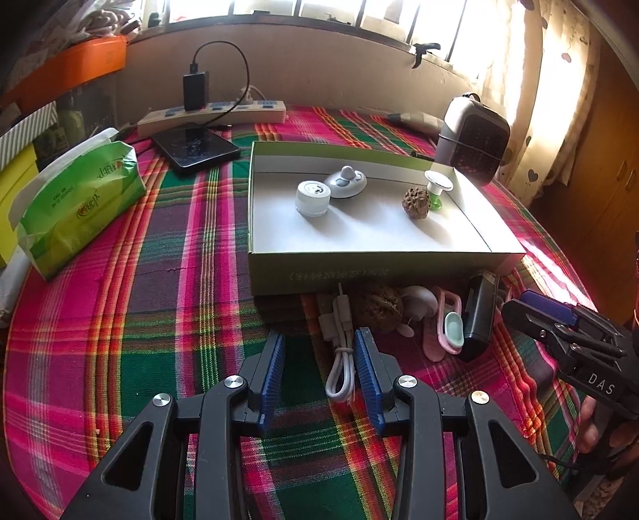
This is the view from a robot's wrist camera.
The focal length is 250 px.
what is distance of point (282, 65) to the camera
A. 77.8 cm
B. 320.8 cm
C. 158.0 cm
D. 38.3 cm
D
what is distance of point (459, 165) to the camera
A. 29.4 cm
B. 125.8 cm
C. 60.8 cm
A
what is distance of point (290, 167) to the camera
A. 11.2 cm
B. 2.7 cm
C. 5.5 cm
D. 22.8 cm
D
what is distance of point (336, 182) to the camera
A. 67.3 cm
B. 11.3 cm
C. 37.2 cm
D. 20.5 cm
D
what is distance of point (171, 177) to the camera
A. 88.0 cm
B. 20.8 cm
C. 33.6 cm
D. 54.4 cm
B
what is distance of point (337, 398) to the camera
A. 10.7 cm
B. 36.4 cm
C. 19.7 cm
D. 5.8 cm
A
